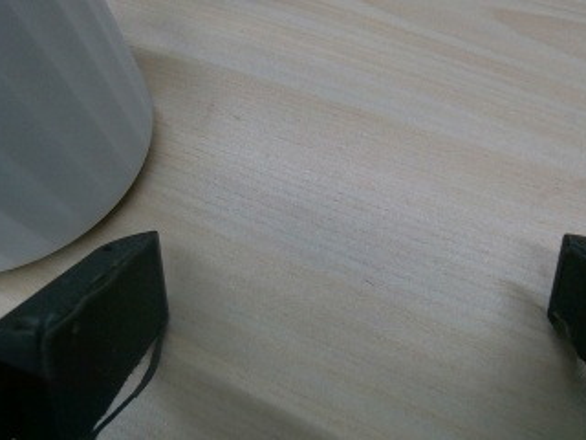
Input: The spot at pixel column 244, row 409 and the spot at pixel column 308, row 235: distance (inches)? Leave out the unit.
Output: 1.8
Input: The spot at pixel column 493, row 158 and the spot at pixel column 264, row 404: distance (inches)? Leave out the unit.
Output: 3.7
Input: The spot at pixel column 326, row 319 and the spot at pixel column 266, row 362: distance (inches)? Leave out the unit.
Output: 0.7
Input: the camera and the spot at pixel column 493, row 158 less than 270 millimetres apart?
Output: yes
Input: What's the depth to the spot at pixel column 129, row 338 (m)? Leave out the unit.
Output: 0.071
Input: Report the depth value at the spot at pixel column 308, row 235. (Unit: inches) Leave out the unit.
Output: 4.3
